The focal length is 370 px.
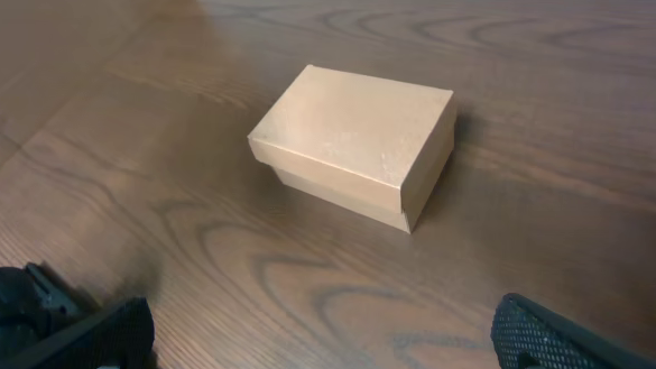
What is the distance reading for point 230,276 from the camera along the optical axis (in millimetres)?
457

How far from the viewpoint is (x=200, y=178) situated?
1.861 feet

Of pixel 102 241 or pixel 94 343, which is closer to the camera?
pixel 94 343

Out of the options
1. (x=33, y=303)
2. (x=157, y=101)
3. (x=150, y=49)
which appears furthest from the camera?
(x=150, y=49)

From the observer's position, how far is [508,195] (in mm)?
414

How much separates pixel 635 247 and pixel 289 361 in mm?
359

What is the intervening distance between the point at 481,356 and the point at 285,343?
7.78 inches

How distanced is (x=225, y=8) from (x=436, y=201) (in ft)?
2.32

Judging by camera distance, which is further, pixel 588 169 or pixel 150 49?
pixel 150 49

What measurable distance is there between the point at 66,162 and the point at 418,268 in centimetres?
69.9

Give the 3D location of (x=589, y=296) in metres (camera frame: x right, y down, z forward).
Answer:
(0.243, 0.104, 0.340)

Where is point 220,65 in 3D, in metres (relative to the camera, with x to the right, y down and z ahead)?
(-0.217, -0.239, 0.728)

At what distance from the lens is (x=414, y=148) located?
357 mm

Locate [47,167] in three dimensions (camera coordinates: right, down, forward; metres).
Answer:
(-0.563, -0.034, 0.709)

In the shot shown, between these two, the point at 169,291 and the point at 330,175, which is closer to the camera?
the point at 330,175

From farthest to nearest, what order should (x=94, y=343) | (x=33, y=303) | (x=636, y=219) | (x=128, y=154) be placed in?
(x=128, y=154)
(x=33, y=303)
(x=636, y=219)
(x=94, y=343)

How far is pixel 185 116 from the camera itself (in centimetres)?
66.9

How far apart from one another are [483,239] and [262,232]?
0.880ft

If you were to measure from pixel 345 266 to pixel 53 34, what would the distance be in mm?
841

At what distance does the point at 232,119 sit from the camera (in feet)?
2.05

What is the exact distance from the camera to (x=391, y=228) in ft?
1.42

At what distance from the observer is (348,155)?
37.2cm

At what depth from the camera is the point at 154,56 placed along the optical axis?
2.719ft
